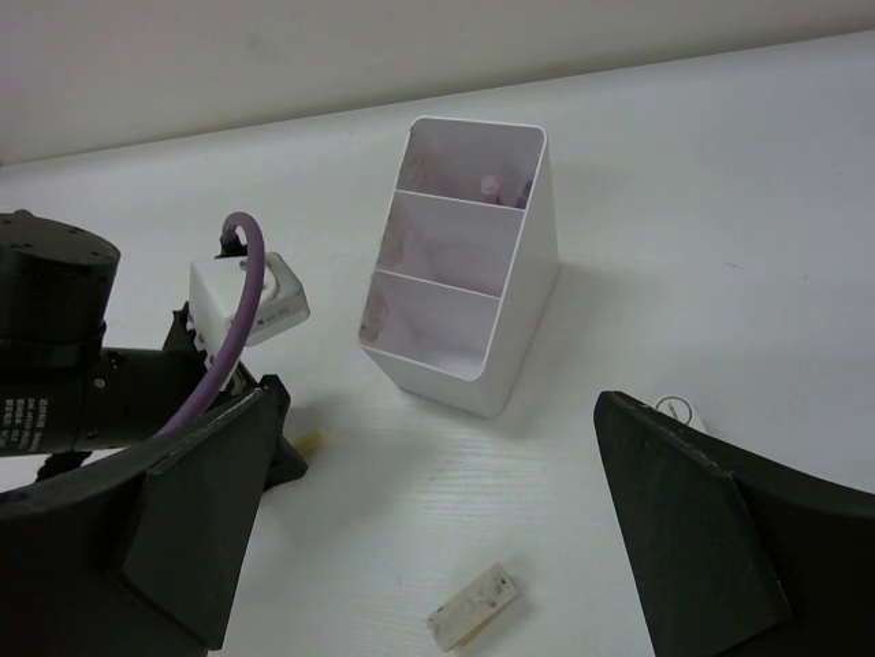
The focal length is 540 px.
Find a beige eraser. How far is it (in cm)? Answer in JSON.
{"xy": [472, 607], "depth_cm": 30.4}
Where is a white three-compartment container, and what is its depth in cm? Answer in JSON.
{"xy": [531, 281], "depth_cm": 36.2}
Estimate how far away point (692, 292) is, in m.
0.387
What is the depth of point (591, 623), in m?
0.303
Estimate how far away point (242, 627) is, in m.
0.356
